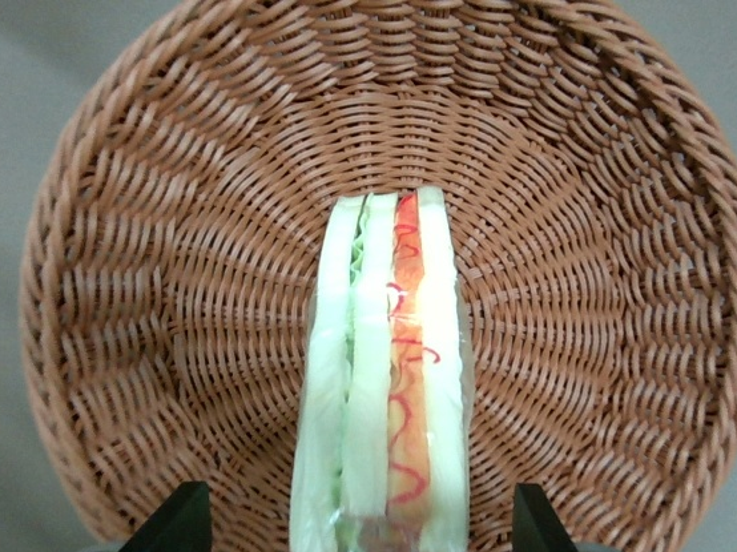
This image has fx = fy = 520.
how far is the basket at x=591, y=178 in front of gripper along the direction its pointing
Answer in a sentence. That'd be 0.096 metres.
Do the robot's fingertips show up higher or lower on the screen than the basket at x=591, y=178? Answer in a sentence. The robot's fingertips are lower in the camera image.
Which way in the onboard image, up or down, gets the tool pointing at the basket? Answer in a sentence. Go up.
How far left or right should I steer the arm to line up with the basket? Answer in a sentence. That's 0.100 metres right.
